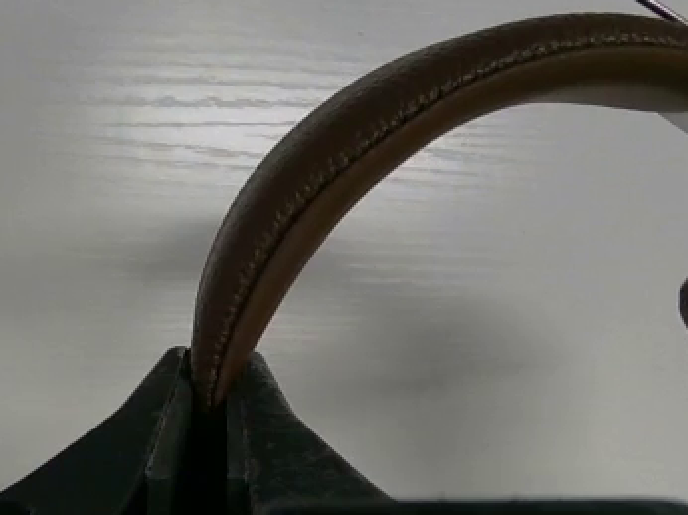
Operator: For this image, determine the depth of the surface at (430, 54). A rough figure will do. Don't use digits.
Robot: One hundred twenty-six millimetres
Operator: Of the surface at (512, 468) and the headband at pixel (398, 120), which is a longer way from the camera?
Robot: The surface at (512, 468)
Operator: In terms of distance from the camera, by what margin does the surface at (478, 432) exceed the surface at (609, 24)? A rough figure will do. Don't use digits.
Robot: One hundred fifty-two millimetres
